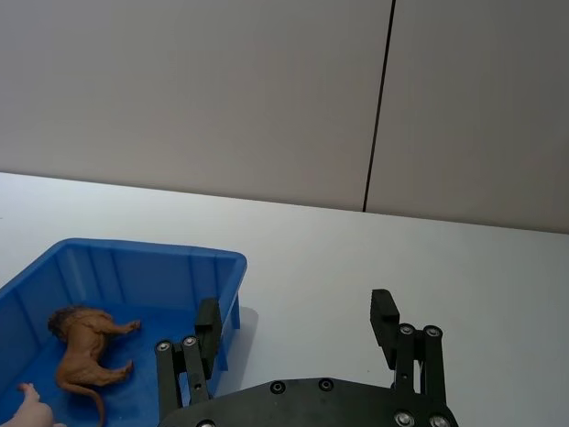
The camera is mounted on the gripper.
> I'm trying to figure out if pixel (x=18, y=81) or pixel (x=27, y=343) is closer to the camera. Which? Reply in plain English.
Pixel (x=27, y=343), I think.
> Could you estimate how far pixel (x=329, y=321) is from the camera? Reply in plain English.
Its depth is about 0.358 m.
> Who's closer to the camera, pixel (x=510, y=187) or pixel (x=135, y=367)? Reply in plain English.
pixel (x=135, y=367)
> Along the viewing direction, how far away is pixel (x=23, y=300)? Reply in plain English.
Estimated at 0.285 m.
> What's the distance to pixel (x=482, y=259) from the camera position? Reply in plain English.
The camera is 0.449 m from pixel (x=482, y=259).
